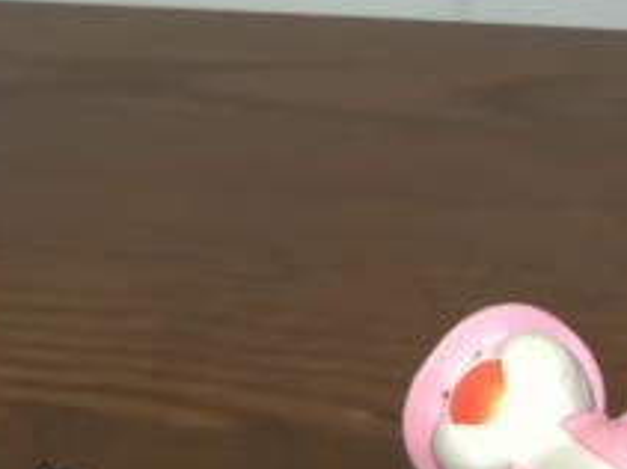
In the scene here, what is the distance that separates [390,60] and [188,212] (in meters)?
0.17

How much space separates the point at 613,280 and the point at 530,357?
0.12 meters

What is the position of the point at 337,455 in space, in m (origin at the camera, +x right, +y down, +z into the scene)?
(0.009, 0.071, 0.323)

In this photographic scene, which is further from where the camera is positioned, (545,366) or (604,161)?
(604,161)

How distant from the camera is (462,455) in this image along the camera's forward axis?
0.898 feet

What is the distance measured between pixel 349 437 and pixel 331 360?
0.04 meters

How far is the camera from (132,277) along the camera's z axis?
16.27 inches

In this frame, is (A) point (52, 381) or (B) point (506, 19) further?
(B) point (506, 19)

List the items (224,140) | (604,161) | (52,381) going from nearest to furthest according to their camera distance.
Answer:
(52,381) < (604,161) < (224,140)

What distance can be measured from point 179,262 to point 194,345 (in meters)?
0.05

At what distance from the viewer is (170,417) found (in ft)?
1.14

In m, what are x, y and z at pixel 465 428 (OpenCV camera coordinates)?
(0.043, 0.055, 0.273)

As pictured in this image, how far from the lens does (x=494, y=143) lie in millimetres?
477

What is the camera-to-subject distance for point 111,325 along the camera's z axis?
0.39m

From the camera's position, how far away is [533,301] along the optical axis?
0.38 meters

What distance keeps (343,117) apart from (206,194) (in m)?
0.09

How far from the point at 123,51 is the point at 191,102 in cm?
8.2

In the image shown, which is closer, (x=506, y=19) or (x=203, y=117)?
(x=203, y=117)

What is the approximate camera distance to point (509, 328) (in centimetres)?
28.7

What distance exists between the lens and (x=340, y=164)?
0.47m

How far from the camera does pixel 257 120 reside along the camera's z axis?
1.689 ft

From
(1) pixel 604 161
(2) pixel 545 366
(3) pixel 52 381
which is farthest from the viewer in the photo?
(1) pixel 604 161

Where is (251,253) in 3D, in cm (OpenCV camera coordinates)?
(-2.4, 0.8, 41.9)
